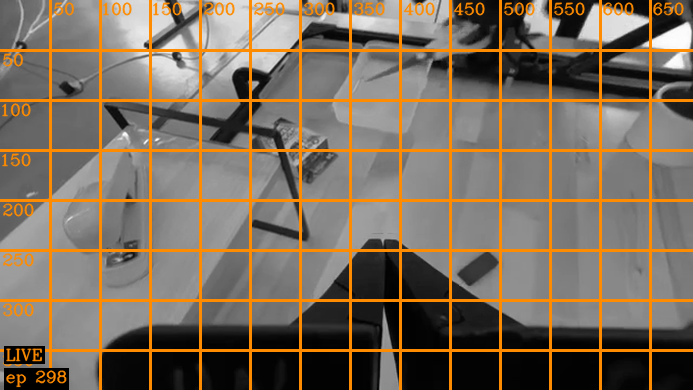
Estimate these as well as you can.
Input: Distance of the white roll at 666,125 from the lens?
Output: ~18.3 inches
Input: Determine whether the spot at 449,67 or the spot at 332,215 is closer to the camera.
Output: The spot at 332,215
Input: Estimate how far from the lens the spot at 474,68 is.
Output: ~25.4 inches
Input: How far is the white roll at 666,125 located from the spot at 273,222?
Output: ~21.4 inches
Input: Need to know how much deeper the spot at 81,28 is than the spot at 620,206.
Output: ~93.6 inches
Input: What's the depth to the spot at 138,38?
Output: ~105.5 inches
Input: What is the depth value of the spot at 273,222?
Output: ~18.5 inches
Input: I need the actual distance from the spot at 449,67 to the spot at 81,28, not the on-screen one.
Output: ~134.6 inches
